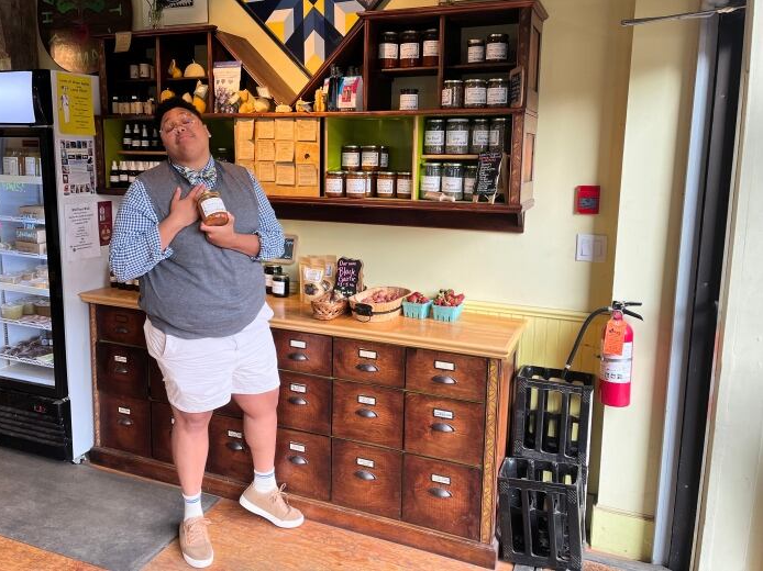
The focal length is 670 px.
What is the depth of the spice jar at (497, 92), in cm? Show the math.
Edges: (497, 78), (497, 107)
Actual size ≈ 11.7 cm
Size in the image = 107 - 78 = 29 px
Distance = focal length · actual size / size in the image = 670 · 11.7 / 29 = 270.3 cm
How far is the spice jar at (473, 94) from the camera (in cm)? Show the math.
Edges: (475, 78), (475, 107)
Actual size ≈ 11.8 cm
Size in the image = 107 - 78 = 29 px
Distance = focal length · actual size / size in the image = 670 · 11.8 / 29 = 272.6 cm
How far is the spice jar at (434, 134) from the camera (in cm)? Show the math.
Edges: (435, 118), (433, 154)
Actual size ≈ 15.6 cm
Size in the image = √((435 - 433)² + (154 - 118)²) = 36 px
Distance = focal length · actual size / size in the image = 670 · 15.6 / 36 = 290.3 cm
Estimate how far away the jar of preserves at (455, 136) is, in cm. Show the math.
Edges: (458, 118), (456, 154)
Actual size ≈ 15.3 cm
Size in the image = √((458 - 456)² + (154 - 118)²) = 36 px
Distance = focal length · actual size / size in the image = 670 · 15.3 / 36 = 284.8 cm
